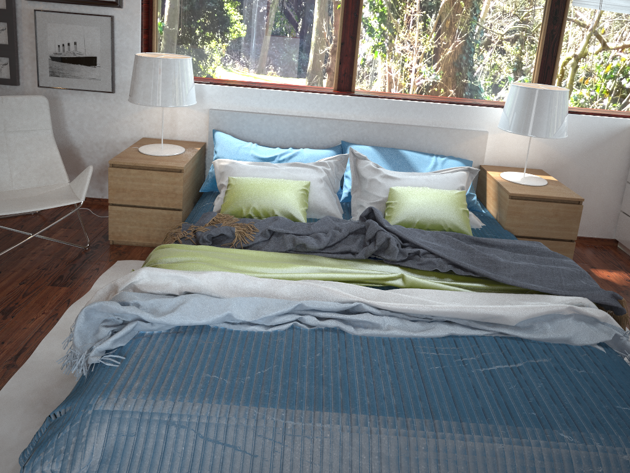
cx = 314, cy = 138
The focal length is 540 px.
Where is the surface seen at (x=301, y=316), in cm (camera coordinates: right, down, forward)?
(-5, 64, 194)

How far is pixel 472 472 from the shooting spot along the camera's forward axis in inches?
56.9

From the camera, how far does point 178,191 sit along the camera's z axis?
307 cm

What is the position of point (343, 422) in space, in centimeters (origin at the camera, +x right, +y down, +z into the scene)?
(8, 80, 152)

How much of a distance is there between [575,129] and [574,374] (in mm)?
2183

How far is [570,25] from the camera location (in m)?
3.60

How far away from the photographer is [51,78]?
3.54m

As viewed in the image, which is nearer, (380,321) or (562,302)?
(380,321)

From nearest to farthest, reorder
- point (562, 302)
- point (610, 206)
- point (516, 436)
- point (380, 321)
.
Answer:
point (516, 436), point (380, 321), point (562, 302), point (610, 206)

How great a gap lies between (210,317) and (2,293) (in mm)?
1340

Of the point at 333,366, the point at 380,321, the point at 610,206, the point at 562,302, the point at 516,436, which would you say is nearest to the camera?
the point at 516,436

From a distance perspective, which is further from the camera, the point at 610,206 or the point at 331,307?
the point at 610,206

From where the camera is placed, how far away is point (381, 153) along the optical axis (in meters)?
3.46

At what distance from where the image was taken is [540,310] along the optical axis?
2.00m

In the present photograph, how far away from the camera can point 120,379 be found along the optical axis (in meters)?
1.61

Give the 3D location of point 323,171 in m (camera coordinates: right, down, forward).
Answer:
(0.05, 0.19, 3.14)

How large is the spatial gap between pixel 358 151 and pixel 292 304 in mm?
1648

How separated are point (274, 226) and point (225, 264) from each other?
0.37m

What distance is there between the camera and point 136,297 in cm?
190

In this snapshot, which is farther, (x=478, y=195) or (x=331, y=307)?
(x=478, y=195)

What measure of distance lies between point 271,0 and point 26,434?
272 cm

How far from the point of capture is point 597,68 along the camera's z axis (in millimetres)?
3659

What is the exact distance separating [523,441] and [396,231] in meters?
1.06
